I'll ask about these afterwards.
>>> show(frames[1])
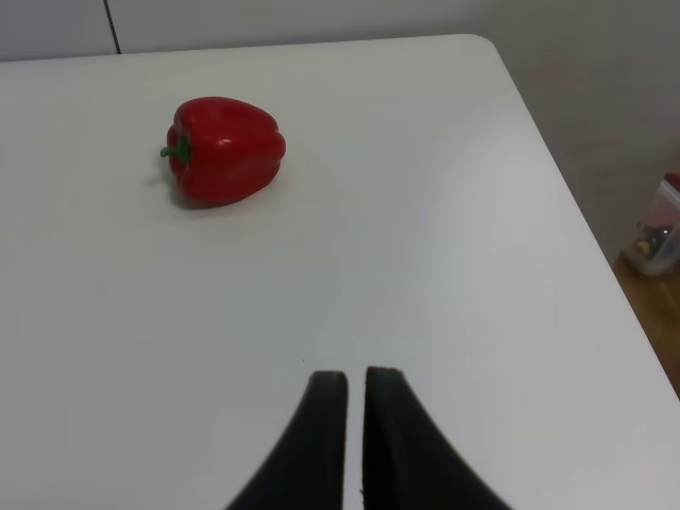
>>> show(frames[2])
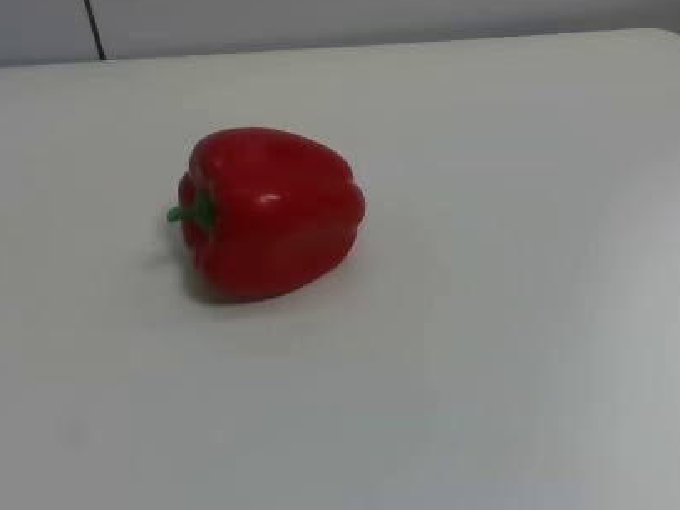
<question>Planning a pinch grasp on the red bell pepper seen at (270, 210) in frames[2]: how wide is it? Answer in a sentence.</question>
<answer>The width of the red bell pepper seen at (270, 210) in frames[2] is 9.0 centimetres.</answer>
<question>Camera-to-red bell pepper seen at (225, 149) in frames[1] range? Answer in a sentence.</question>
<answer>In camera coordinates, the red bell pepper seen at (225, 149) in frames[1] has a depth of 48.3 centimetres.</answer>
